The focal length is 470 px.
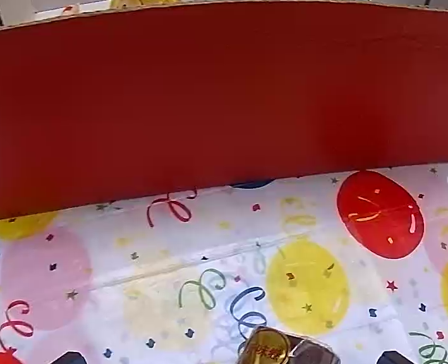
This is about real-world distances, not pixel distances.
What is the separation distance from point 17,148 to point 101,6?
203 mm

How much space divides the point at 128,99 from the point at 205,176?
0.065 metres

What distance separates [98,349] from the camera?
0.182 metres

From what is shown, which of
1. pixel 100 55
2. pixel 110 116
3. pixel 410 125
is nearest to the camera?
pixel 100 55

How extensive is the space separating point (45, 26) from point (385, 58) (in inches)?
5.00

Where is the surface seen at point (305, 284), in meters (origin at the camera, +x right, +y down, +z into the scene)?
(0.036, 0.045, 0.204)

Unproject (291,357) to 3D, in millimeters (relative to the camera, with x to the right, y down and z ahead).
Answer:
(24, 62, 158)

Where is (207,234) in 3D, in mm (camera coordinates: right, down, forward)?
(-8, 24, 219)

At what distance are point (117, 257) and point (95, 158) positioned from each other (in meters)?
0.046

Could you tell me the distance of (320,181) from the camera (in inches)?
9.48

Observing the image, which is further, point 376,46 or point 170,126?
point 170,126

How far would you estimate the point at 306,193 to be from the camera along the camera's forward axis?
23.5cm

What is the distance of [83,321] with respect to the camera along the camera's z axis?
0.621 feet

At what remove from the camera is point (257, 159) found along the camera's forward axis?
0.732 feet

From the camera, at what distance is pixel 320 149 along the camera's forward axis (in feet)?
0.741

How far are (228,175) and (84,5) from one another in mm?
214

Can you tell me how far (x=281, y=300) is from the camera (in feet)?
0.651

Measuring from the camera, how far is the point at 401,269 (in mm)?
209

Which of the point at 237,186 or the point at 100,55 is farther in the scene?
the point at 237,186

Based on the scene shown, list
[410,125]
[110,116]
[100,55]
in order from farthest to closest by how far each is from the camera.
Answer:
[410,125], [110,116], [100,55]

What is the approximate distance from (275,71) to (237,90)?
0.017 meters

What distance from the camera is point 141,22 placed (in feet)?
0.485

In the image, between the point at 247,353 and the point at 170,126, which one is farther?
the point at 170,126
